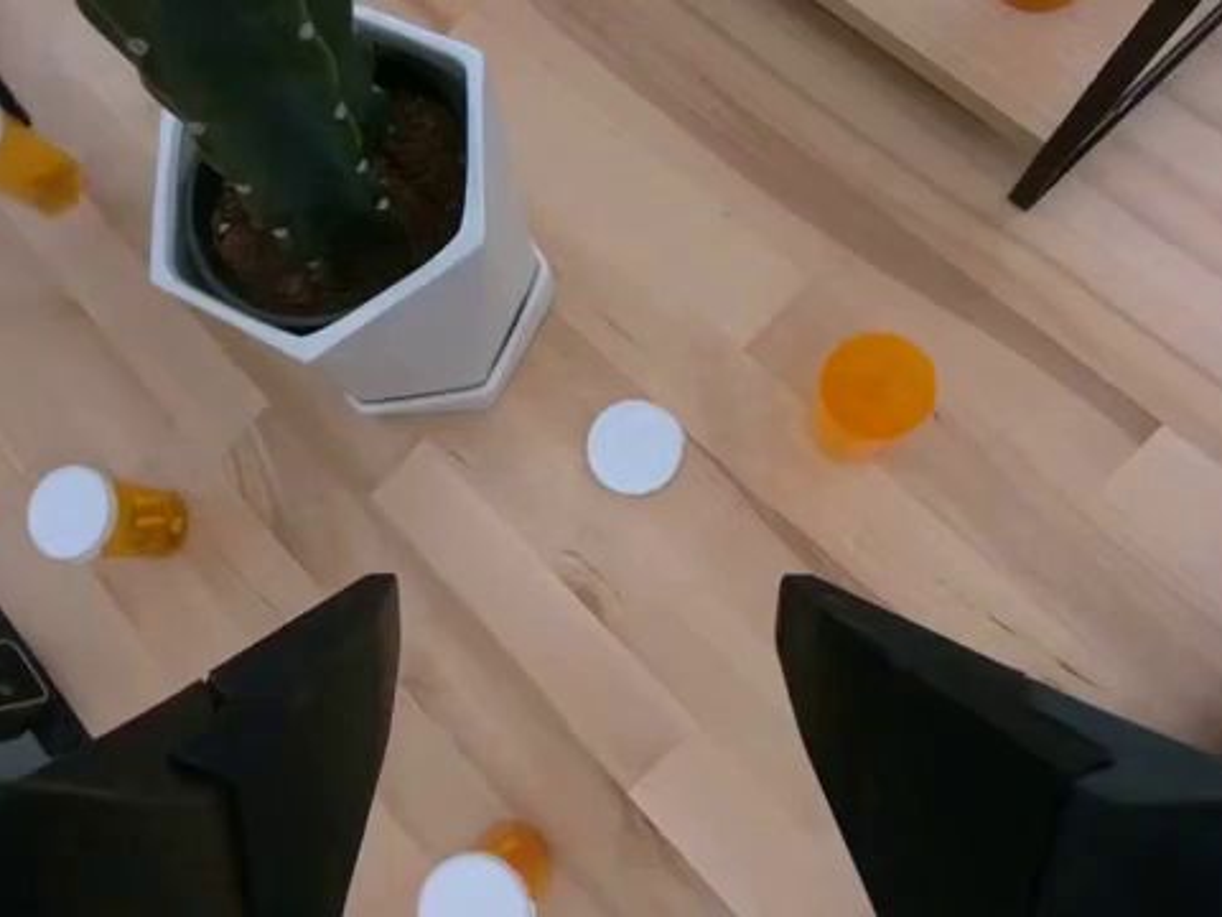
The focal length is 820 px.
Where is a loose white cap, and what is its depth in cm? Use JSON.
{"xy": [635, 452], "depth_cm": 39.4}
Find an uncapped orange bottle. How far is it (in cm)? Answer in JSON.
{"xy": [877, 390], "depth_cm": 31.3}
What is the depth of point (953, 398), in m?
0.366
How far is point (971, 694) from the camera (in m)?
0.070
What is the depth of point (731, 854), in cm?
35.8
